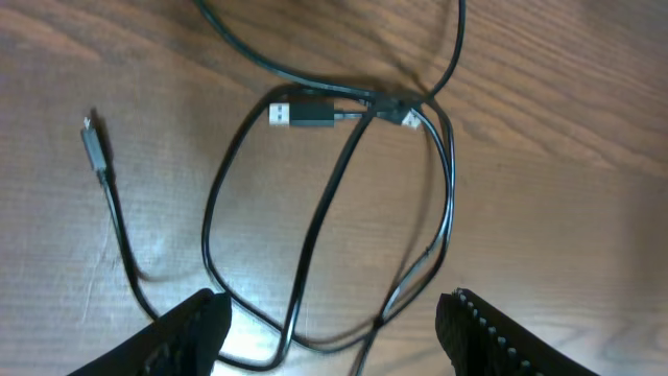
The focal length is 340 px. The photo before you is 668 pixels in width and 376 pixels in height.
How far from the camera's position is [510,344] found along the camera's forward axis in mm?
65

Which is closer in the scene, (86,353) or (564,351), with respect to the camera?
(86,353)

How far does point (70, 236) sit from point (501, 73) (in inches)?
12.37

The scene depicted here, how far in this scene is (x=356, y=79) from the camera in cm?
22.7

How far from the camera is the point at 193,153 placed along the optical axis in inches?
7.84

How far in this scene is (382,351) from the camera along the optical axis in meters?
0.28

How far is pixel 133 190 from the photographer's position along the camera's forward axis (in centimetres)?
19.1

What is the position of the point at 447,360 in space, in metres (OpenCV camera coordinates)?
(0.102, 0.159, 0.310)

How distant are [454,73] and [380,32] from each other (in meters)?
0.07

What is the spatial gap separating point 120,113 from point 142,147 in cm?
2.1

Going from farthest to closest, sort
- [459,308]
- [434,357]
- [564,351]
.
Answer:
[564,351], [434,357], [459,308]

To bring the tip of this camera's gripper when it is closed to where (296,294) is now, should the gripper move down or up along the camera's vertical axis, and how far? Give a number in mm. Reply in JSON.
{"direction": "down", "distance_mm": 42}

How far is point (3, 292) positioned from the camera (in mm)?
179

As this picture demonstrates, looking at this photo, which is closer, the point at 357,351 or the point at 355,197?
the point at 355,197

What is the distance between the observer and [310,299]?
24.6 cm

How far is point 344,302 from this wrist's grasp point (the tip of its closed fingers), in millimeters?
170

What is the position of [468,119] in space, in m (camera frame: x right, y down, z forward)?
(0.103, -0.054, 0.266)

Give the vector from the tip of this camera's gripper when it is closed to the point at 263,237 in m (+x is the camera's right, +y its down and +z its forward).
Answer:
(-0.047, -0.001, 0.129)

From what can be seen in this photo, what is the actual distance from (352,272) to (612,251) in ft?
1.03

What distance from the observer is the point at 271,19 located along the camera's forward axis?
0.658 ft

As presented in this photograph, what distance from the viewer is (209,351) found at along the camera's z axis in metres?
0.09

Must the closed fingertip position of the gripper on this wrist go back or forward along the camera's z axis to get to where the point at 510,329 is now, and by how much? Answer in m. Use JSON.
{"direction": "back", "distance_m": 0.026}

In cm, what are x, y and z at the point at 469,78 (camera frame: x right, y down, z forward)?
(10.2, -8.4, 25.9)

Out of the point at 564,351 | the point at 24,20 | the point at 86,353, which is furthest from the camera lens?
the point at 564,351

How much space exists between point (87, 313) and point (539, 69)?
37.0 centimetres

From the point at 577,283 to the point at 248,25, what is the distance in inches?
15.76
